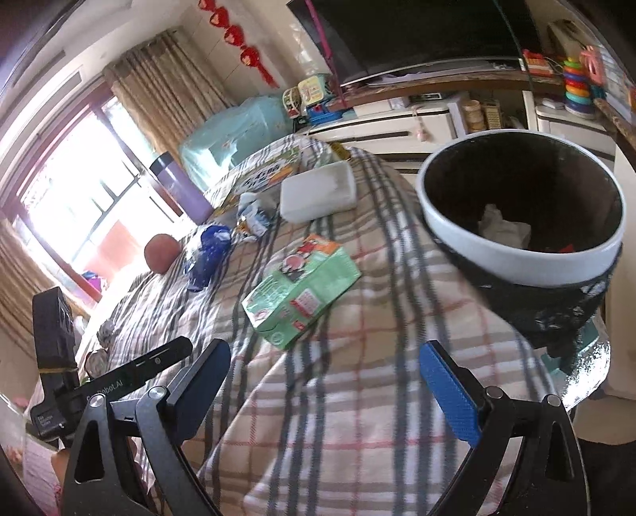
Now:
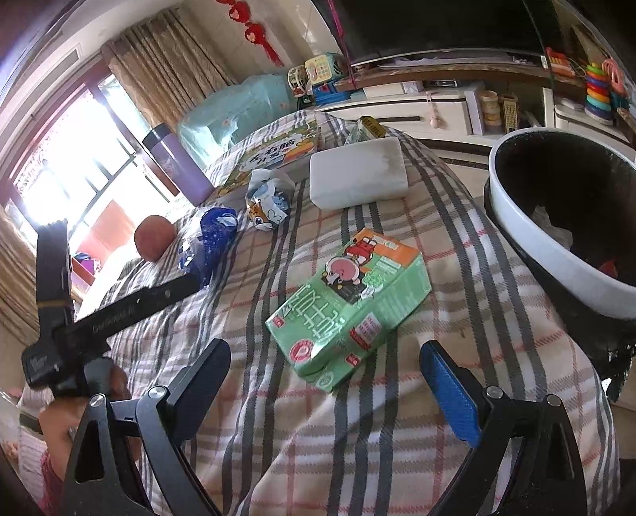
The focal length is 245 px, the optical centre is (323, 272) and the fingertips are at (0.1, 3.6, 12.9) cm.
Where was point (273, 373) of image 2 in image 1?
[249, 344]
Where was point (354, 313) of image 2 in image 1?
[293, 288]
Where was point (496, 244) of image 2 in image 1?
[414, 236]
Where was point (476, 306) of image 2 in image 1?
[395, 284]
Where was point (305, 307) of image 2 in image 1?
[267, 289]
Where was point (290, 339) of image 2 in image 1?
[255, 310]
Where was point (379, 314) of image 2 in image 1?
[314, 290]
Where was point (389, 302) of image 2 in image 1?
[321, 281]
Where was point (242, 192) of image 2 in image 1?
[234, 212]
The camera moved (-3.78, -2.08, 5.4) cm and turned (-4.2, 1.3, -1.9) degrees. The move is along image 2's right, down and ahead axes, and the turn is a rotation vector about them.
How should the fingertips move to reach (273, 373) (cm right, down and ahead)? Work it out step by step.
In image 1: (249, 344)
Lens distortion: small
With the camera's turn undone = (249, 344) rotated by (4.2, -1.3, 1.9) degrees = (242, 323)
Parallax in y = 323 - 373 = -50 px
Pixels from centre = 323 - 272 = 51 px
Depth = (focal length * move down - pixels from centre * move ahead) / parallax = (245 * (-2.08) - 51 * 5.4) / (-50) = (-509.6 - 275.4) / (-50) = -785 / (-50) = 15.7 cm
Right of the camera ≈ -3.5 cm
Down from the camera ≈ 7.0 cm
Offset = (right, down, depth) - fingertips = (-3.5, 7.0, 15.7) - (0.1, 3.6, 12.9) = (-3.6, 3.4, 2.8) cm
Between the fingers? no
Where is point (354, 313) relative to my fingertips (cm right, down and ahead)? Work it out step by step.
In image 1: (293, 288)
Lens distortion: small
With the camera's turn undone = (293, 288) rotated by (4.2, -1.3, 1.9) degrees = (287, 269)
Parallax in x = 287 - 354 = -67 px
Pixels from centre = 287 - 323 = -36 px
Depth = (focal length * move right - pixels from centre * move ahead) / parallax = (245 * (-3.78) - (-36) * 5.4) / (-67) = (-926.1 - (-194.4)) / (-67) = -731.7 / (-67) = 10.9 cm
Right of the camera = (x - centre x) * depth / focal length = (354 - 323) * 10.9 / 245 = 1.4 cm
Down from the camera = (y - centre y) * depth / focal length = (313 - 272) * 10.9 / 245 = 1.8 cm
Offset = (right, down, depth) - fingertips = (1.4, 1.8, 10.9) - (0.1, 3.6, 12.9) = (1.3, -1.8, -2.0) cm
Between the fingers? no
